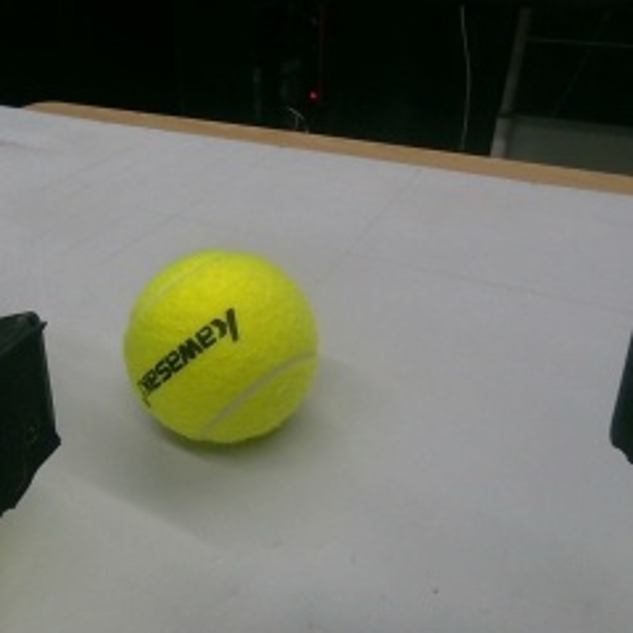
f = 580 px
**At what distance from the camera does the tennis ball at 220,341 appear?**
16.8 cm.

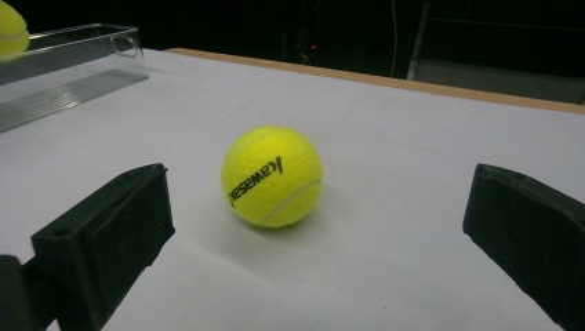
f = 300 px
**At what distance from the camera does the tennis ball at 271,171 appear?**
16.7 cm.

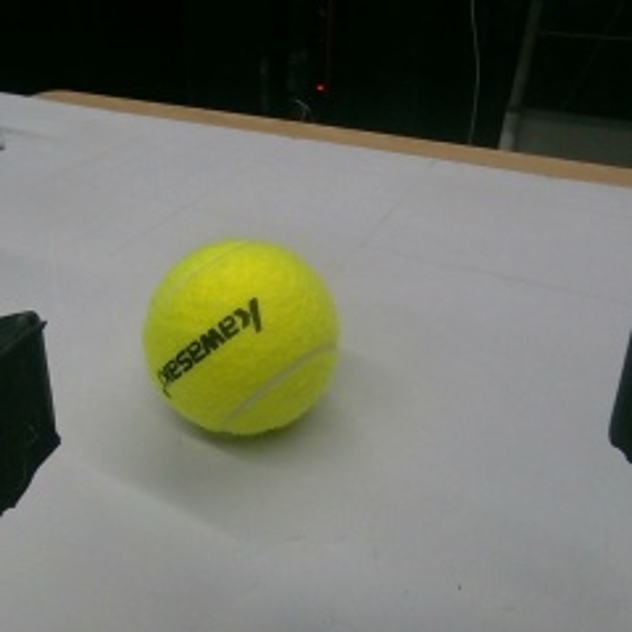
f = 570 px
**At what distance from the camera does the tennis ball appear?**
16.5 cm.

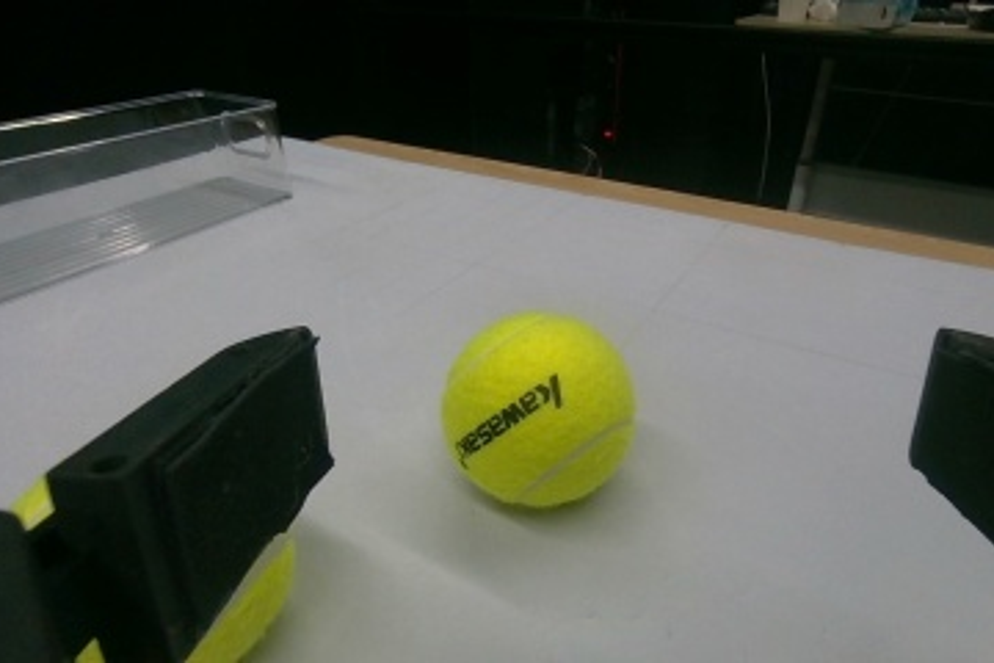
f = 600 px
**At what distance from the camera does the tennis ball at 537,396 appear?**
17.7 cm.

